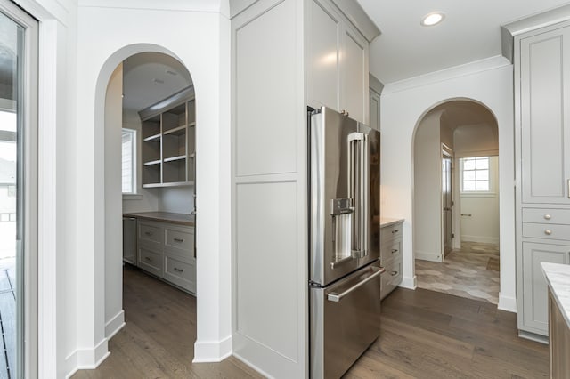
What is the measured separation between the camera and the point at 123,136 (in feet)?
15.4

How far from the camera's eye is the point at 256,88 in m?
1.89

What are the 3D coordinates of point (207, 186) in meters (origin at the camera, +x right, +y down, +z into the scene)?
(-0.58, -0.02, 2.02)

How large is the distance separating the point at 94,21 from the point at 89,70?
355 mm

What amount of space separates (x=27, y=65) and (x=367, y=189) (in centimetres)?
233

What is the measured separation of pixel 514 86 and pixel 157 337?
376 cm

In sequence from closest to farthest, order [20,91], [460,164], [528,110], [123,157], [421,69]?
1. [20,91]
2. [528,110]
3. [421,69]
4. [123,157]
5. [460,164]

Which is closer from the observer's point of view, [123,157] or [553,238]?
[553,238]

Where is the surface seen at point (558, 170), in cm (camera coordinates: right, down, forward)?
(218, -15, 215)

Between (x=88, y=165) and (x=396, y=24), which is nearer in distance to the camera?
(x=88, y=165)

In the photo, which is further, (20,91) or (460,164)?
(460,164)

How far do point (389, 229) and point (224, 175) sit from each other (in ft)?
6.67

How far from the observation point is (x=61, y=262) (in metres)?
1.75

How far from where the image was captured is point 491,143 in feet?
19.5

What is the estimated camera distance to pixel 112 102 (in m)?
2.40

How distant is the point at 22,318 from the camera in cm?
160

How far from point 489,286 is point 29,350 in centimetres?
468

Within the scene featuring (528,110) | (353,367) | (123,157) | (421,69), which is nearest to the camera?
(353,367)

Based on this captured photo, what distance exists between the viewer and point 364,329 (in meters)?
2.04

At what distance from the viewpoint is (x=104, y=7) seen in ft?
6.38

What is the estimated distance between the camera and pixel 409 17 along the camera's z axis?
7.32ft

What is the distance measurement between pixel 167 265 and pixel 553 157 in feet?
13.5

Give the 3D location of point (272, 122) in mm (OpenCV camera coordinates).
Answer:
(-79, -445, 1793)
